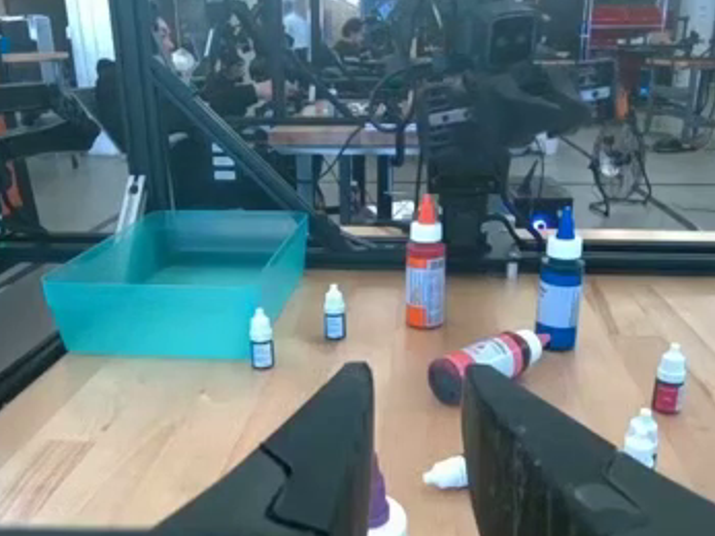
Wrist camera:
Prompt: Which of the point at 652,291 or the point at 289,413 is the shorter distance from the camera?
Response: the point at 289,413

Prompt: Compute the norm of the vector from the point at 652,291 to the point at 417,392.
Response: 0.332 m

Prompt: Who's farther from the camera here, the point at 417,392 or the point at 293,295?
Response: the point at 293,295

Prompt: The point at 713,85 and the point at 85,271: distance?
Response: 4.252 m

Prompt: Depth-wise, the point at 713,85 or the point at 479,382: which comes first?
Response: the point at 479,382

Prompt: For this image, determine the depth of the point at 85,271.
Response: 0.614 m

Prompt: Compute the norm of the vector from the point at 289,413 to the point at 293,295.
Response: 0.235 m

